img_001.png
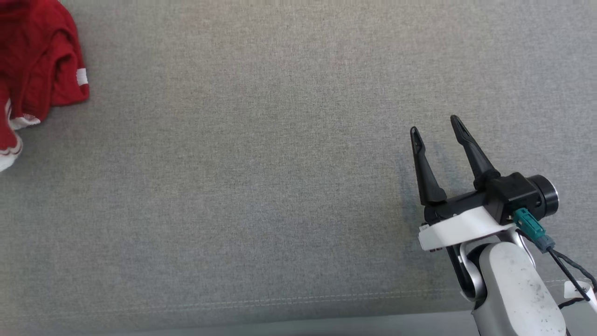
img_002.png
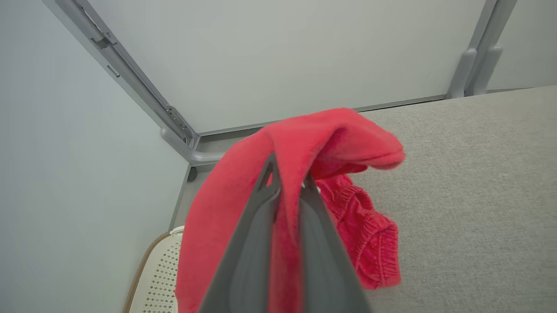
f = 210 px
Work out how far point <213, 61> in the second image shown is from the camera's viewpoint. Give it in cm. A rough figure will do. approx. 62 centimeters
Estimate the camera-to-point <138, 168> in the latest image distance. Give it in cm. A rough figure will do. approx. 56 centimeters
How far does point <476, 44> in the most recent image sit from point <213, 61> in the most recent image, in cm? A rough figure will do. approx. 75 centimeters
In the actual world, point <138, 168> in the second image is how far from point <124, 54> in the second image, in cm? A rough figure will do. approx. 32 centimeters
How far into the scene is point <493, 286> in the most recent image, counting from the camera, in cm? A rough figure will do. approx. 18 centimeters
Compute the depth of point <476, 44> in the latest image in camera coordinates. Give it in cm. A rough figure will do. approx. 57 centimeters
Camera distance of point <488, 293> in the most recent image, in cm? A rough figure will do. approx. 18 centimeters
